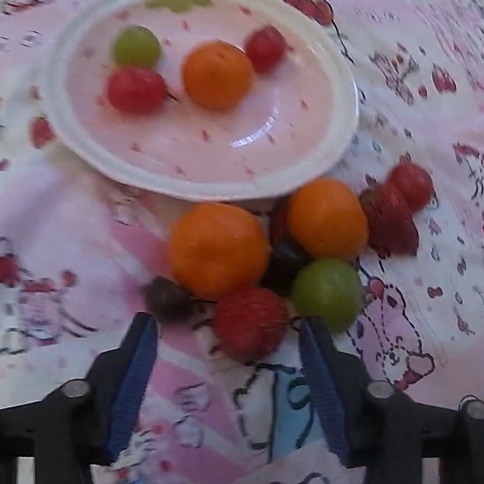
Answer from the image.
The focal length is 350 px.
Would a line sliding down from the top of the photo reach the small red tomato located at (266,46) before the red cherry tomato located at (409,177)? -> Yes
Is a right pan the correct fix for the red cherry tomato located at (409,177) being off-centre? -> Yes
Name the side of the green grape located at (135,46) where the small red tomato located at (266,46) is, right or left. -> Right
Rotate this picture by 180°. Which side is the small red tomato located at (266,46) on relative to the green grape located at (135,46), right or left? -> Left
